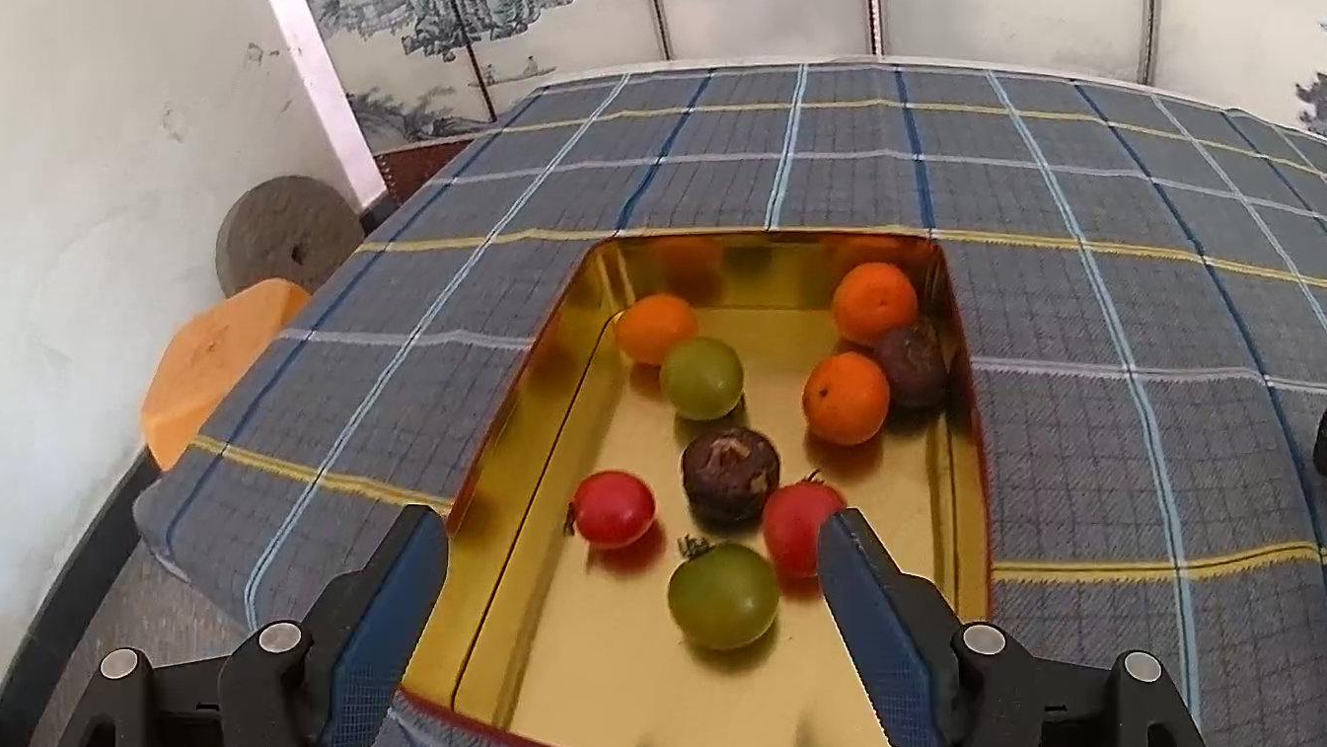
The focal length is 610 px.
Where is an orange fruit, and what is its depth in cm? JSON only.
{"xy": [848, 390], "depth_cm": 22.5}
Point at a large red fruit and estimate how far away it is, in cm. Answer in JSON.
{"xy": [613, 505], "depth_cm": 21.7}
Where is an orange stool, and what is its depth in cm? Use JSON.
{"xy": [223, 340], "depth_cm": 76.4}
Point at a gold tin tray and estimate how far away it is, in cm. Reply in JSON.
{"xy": [552, 639], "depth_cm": 20.9}
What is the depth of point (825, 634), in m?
0.188
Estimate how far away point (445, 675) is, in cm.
19.0
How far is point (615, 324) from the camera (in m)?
0.297
